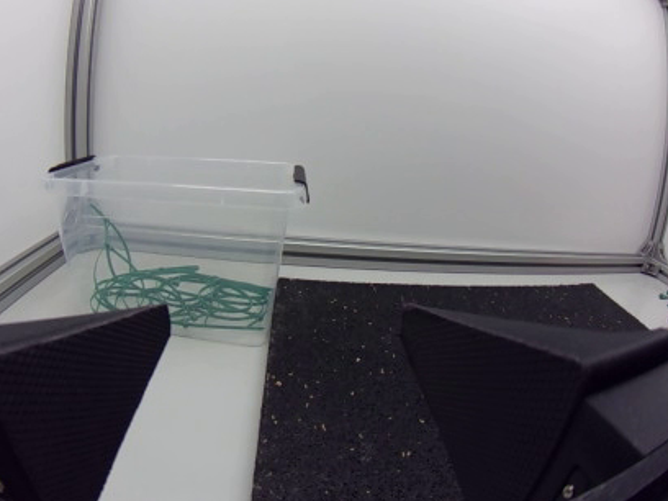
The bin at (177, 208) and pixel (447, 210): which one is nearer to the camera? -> The bin at (177, 208).
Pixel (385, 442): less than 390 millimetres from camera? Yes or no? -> Yes.
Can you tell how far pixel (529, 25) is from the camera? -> 55 centimetres.
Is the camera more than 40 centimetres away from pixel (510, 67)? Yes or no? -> Yes.
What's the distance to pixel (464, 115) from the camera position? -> 60 centimetres.
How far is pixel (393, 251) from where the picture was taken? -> 63 centimetres.
